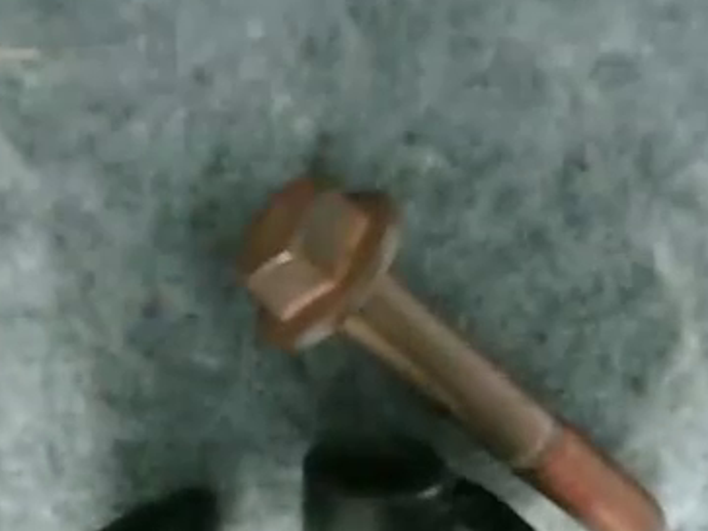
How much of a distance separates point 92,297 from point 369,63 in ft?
0.16

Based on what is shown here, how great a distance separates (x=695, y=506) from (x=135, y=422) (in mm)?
93

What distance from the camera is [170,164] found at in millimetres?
115

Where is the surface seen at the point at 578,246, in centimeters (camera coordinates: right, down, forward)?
(3.2, -0.2, 13.0)

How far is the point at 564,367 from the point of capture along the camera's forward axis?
0.445ft

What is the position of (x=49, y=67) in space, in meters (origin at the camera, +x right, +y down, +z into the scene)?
(-0.038, -0.024, 0.108)

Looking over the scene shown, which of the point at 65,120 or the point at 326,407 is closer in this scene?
the point at 65,120

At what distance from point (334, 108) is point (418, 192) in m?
0.02

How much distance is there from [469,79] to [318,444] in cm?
5.7

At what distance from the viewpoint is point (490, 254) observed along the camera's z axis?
128 millimetres

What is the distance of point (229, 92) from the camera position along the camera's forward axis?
0.374 feet

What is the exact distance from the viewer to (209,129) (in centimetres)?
11.5

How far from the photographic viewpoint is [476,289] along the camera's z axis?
12.9cm

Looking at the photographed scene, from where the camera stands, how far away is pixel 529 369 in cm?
13.4

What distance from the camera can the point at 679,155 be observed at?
12.9 cm
